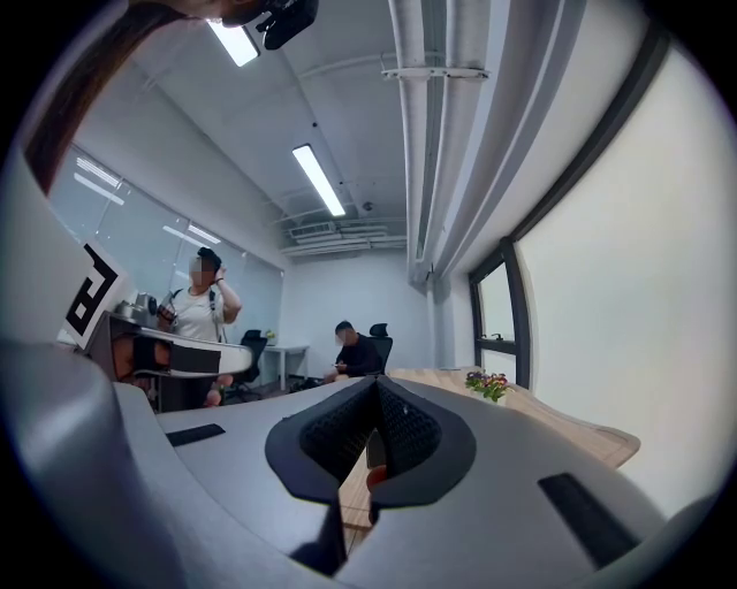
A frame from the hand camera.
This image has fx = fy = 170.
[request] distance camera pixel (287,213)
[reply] Around 122.5 in.
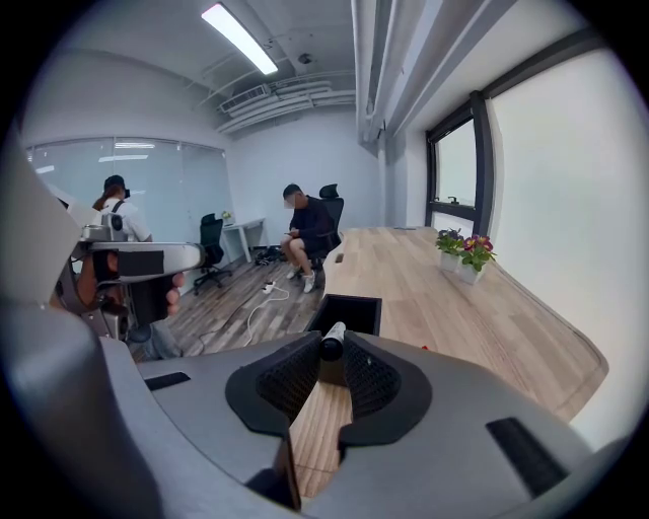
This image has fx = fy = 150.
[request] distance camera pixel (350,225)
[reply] Around 111.1 in.
